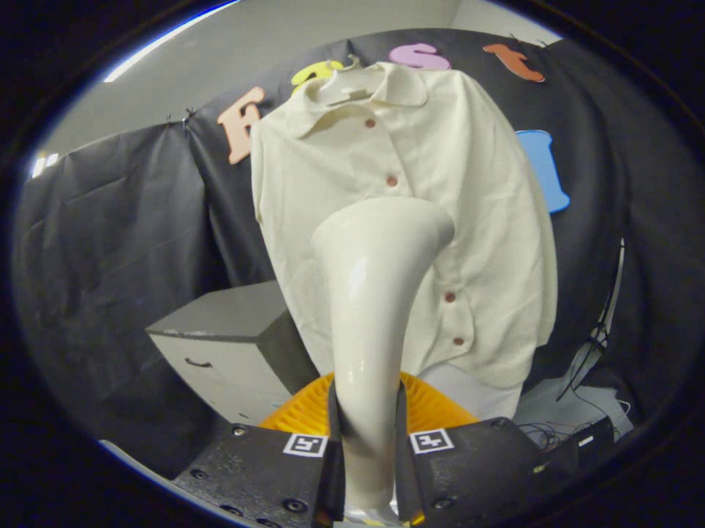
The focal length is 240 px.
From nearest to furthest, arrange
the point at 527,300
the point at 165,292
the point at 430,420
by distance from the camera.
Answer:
the point at 430,420, the point at 527,300, the point at 165,292

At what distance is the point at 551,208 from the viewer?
1.702 feet

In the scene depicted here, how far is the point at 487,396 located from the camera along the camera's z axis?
11.74 inches

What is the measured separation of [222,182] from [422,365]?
94.2 cm

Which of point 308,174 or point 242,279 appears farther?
point 242,279

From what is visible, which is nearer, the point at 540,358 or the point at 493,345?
the point at 493,345

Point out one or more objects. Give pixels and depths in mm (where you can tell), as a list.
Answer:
- black cloth wall (114, 220)
- grey-topped white cabinet (228, 345): 351 mm

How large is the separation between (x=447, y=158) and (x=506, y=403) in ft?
1.523

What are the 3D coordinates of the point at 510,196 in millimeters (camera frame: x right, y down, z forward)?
(201, -103, 250)

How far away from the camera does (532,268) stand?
0.258 m

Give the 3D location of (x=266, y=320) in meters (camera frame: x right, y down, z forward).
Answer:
(-0.144, 0.107, 0.373)

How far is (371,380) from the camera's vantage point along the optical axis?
0.100m

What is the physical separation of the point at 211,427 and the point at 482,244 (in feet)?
3.904

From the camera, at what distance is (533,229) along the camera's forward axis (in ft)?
0.817

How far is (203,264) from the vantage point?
76.6 cm

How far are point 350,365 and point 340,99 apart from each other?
37.8 cm

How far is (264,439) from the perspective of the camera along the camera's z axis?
5.8 cm

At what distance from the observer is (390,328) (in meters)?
0.108
